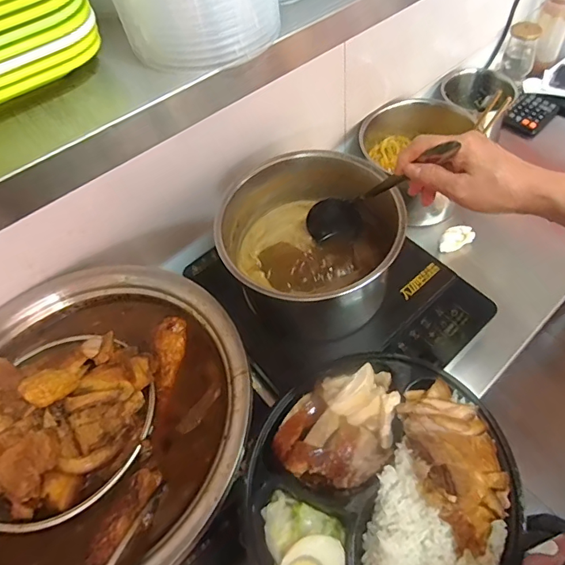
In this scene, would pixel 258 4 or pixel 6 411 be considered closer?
pixel 258 4

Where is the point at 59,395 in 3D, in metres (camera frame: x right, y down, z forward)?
(-0.210, 0.105, 0.462)

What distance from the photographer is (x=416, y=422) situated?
359mm

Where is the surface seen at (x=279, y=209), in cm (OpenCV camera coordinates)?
(-0.4, -10.4, 63.2)

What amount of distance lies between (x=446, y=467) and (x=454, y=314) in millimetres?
278

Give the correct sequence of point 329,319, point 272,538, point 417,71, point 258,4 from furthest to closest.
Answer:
point 417,71 → point 329,319 → point 272,538 → point 258,4

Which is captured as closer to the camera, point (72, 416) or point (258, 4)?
point (258, 4)

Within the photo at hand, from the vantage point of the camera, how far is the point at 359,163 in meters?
0.547

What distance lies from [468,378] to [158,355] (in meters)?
1.242

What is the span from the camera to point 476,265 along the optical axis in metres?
1.403

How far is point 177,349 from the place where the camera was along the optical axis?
1.605 ft

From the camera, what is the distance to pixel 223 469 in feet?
1.313

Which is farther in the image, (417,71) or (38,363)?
(417,71)

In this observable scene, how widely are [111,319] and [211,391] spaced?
148 millimetres

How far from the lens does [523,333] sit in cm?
139.5

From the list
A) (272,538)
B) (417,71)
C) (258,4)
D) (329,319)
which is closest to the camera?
(258,4)

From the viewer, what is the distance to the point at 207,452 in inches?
16.85

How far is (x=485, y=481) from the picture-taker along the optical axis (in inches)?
13.16

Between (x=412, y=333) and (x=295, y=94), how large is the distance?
39.0 cm

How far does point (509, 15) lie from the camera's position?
2.745 ft

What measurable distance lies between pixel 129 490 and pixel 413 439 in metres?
0.250

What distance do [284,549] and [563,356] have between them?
4.750ft

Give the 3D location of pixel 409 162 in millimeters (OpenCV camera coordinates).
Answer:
(114, -108, 385)
